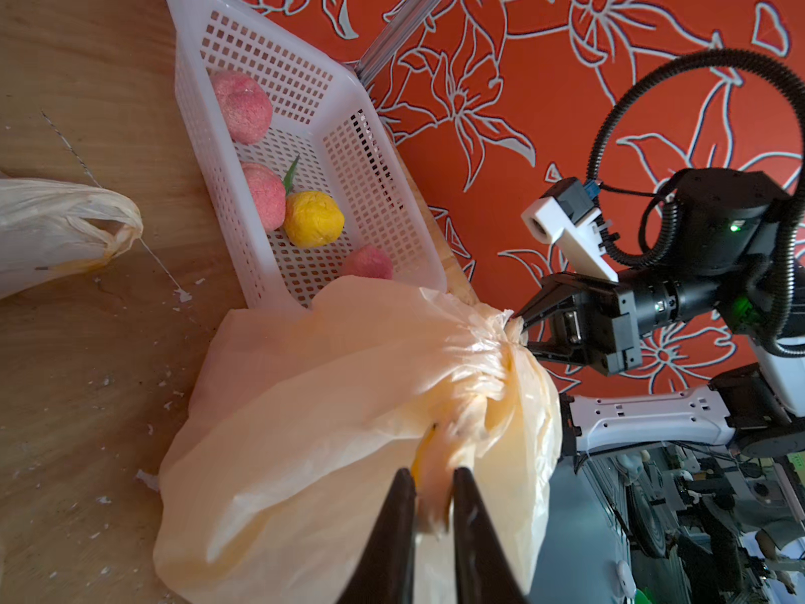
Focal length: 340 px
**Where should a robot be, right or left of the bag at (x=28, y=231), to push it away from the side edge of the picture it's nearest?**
Left

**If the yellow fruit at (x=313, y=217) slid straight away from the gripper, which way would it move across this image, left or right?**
Left

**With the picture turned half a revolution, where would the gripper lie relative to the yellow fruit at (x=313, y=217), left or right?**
Left

